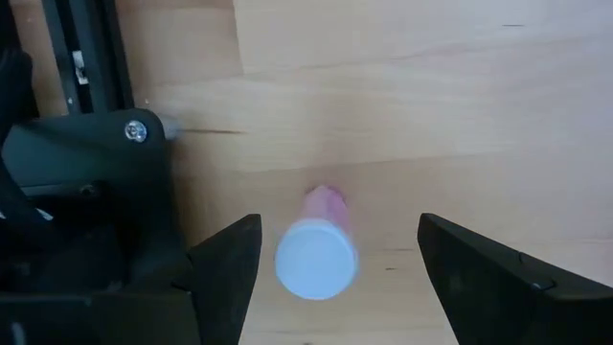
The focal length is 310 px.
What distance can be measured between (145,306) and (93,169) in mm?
122

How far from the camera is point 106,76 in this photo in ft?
0.462

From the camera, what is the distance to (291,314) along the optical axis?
0.572ft

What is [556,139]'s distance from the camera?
0.142 m

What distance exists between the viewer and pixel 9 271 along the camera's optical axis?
0.098 m

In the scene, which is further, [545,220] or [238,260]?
[545,220]

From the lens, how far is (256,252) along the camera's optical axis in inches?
3.82

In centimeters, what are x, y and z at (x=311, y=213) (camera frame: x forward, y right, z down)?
(10.8, 0.1, 1.3)

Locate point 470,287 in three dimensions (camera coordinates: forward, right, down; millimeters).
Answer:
(72, 38, 26)

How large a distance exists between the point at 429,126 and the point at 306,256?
9.0 cm

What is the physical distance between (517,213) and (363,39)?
112 millimetres

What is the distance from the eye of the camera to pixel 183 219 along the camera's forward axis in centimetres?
16.9

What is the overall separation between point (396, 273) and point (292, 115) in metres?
0.098

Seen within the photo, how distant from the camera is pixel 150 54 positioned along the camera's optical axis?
153 millimetres

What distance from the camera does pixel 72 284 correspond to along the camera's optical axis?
11.4 centimetres

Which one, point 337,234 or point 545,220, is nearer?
point 337,234

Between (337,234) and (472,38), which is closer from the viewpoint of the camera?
(337,234)
